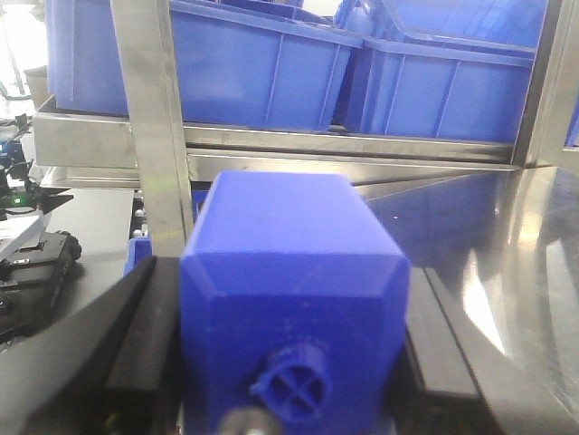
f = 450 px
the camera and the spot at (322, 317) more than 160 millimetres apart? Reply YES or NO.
NO
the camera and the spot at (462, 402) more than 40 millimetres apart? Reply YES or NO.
YES
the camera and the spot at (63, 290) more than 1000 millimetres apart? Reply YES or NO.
YES
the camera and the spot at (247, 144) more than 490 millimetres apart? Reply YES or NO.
YES
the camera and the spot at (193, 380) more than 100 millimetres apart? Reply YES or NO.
NO
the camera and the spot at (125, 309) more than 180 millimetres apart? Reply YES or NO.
NO
